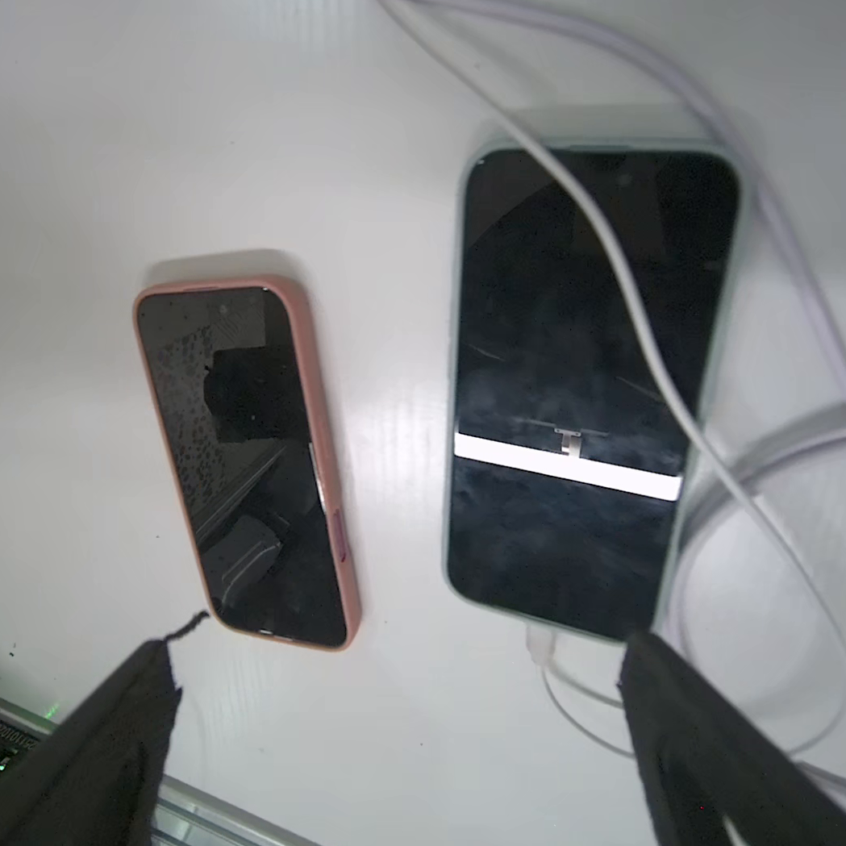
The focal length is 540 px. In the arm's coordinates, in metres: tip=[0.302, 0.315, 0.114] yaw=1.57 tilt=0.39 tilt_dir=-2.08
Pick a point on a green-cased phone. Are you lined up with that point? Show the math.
Green-cased phone: pixel (576, 389)
Going straight down, the gripper lands at: (497, 442)
Offset right in the picture: about 0.024 m
Offset up in the picture: about 0.021 m
Picture right, in the arm's axes = (cos(yaw), sin(yaw)) = (cos(1.57), sin(1.57)) = (0.001, 1.000)
Picture up, in the arm's axes = (-sin(yaw), cos(yaw)) = (-1.000, 0.001)
Move = offset right * picture right + offset up * picture up = 0.024 * (0.001, 1.000) + 0.021 * (-1.000, 0.001) = (-0.021, 0.024) m
Goal = tip + move = (0.302, 0.315) + (-0.021, 0.024) = (0.281, 0.339) m
Distance to move = sqrt((-0.021)^2 + 0.024^2) = 0.032 m
Lined up (within 0.02 m)? 0.032 >= 0.02, so no
